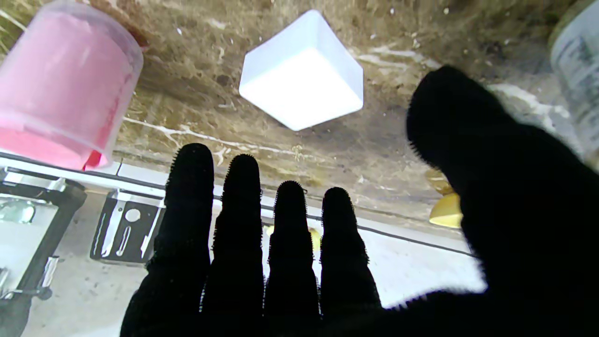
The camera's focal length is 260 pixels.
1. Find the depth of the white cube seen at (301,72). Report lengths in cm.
Approx. 13.8 cm.
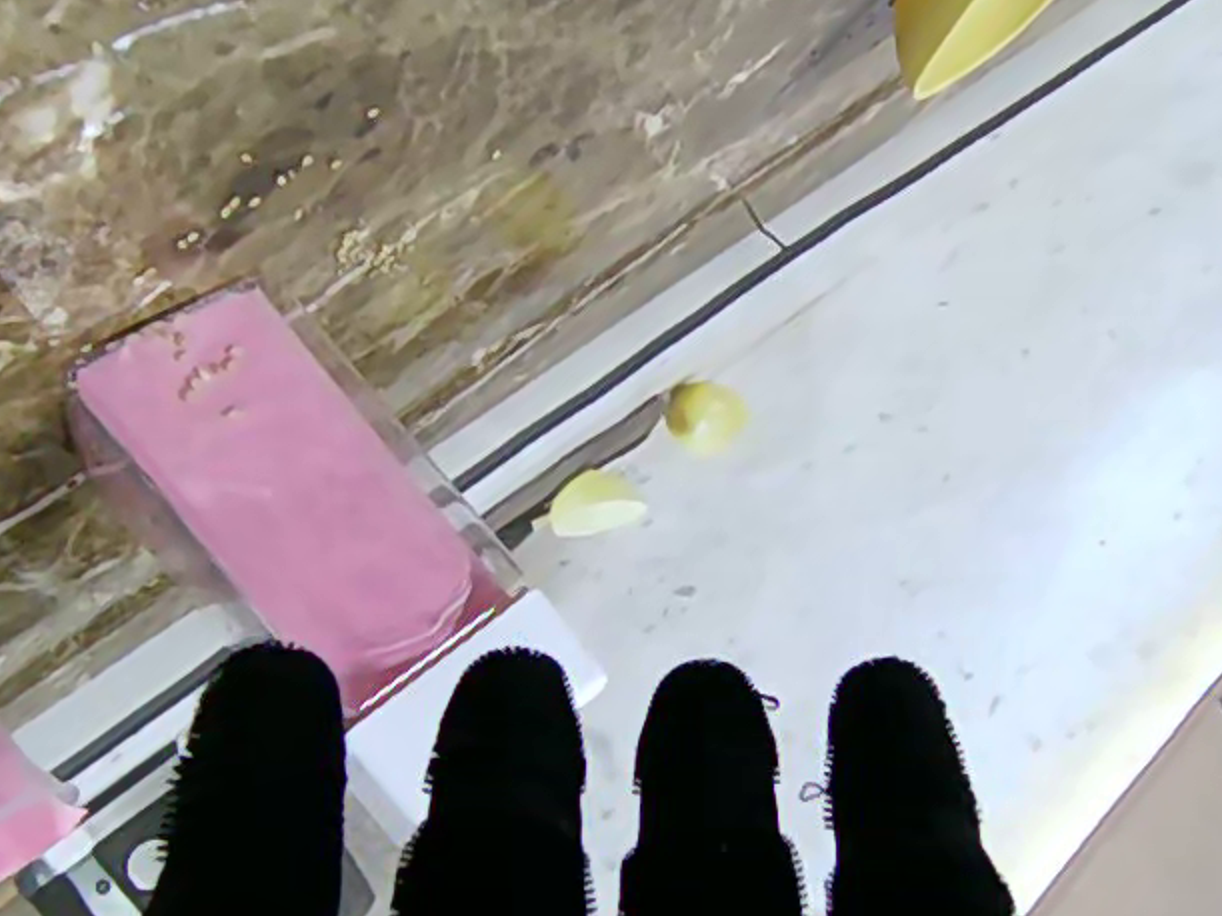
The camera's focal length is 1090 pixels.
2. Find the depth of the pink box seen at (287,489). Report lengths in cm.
Approx. 25.7 cm.
